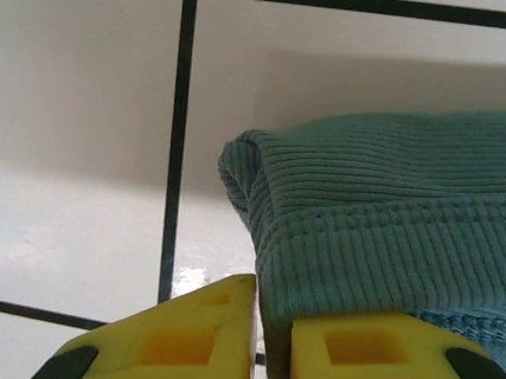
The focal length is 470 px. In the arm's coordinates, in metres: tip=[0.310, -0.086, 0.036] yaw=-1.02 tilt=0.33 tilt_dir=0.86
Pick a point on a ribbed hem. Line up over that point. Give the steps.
Ribbed hem: at (442, 198)
Going straight down, the gripper lands at: (280, 238)
Gap right in the picture ≈ 0.034 m
Gap up in the picture ≈ 0.020 m
Picture right, in the arm's axes = (cos(yaw), sin(yaw)) = (cos(-1.02), sin(-1.02)) = (0.523, -0.852)
Picture up, in the arm's axes = (-sin(yaw), cos(yaw)) = (0.852, 0.523)
Move = gap right × picture right + gap up × picture up = 0.034 × (0.523, -0.852) + 0.020 × (0.852, 0.523) = (0.035, -0.019) m
Target = tip + move = (0.310, -0.086) + (0.035, -0.019) = (0.345, -0.105) m
Distance to move = √(0.035² + (-0.019)²) = 0.040 m
Lined up before moving (within 0.02 m)? 0.040 ≥ 0.02, so no
